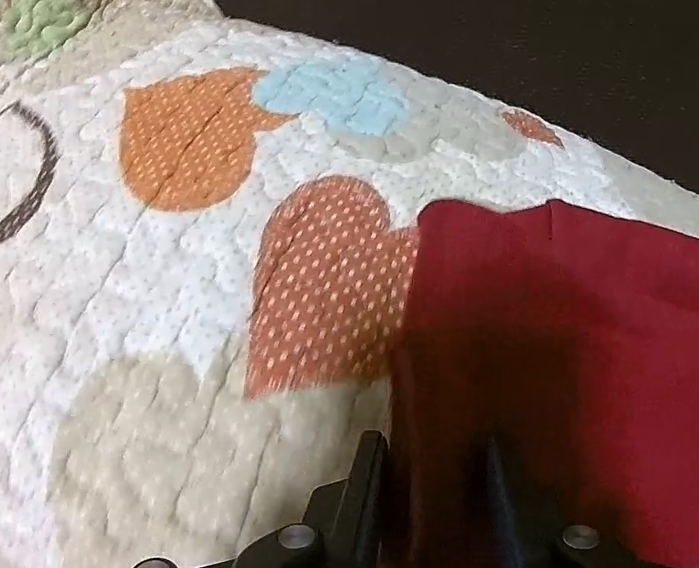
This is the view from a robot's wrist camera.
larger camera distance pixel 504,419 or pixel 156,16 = pixel 156,16
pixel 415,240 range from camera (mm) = 197
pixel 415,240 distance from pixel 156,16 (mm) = 273
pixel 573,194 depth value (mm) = 232
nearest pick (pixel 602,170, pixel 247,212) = pixel 247,212
